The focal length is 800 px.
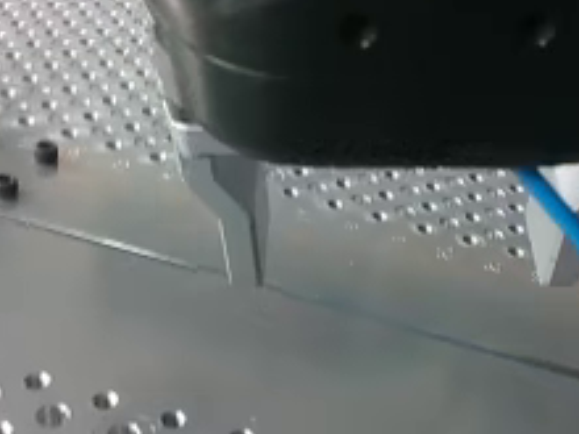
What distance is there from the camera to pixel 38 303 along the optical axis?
0.26m

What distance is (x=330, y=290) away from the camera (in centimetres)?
28.8

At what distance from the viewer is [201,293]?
276mm

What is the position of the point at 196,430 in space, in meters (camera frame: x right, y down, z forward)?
(-0.026, 0.059, 0.224)

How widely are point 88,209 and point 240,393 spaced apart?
109mm

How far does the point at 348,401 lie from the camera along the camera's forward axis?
9.51 inches

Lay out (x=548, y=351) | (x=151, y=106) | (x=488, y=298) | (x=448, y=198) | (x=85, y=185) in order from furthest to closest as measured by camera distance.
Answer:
(x=151, y=106) → (x=448, y=198) → (x=85, y=185) → (x=488, y=298) → (x=548, y=351)

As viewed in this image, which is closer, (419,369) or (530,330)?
(419,369)

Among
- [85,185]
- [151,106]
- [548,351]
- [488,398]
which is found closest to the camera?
[488,398]

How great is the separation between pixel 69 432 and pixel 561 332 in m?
0.17

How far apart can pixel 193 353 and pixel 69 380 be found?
0.04 metres

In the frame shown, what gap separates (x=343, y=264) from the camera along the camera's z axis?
0.30 metres

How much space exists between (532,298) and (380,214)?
7.4 cm

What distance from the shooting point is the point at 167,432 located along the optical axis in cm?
22.1

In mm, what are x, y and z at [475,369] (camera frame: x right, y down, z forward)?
(62, 51, 263)

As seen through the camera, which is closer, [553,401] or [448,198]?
[553,401]

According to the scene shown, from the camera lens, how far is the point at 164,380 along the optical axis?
0.782 feet

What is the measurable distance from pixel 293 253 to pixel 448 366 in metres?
0.07

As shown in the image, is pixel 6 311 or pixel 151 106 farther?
pixel 151 106

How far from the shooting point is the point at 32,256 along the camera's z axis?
27.8cm

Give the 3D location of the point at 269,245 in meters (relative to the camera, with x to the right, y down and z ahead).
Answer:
(-0.007, 0.011, 0.306)

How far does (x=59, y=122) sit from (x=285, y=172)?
0.10 metres

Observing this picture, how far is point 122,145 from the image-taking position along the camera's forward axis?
0.35m
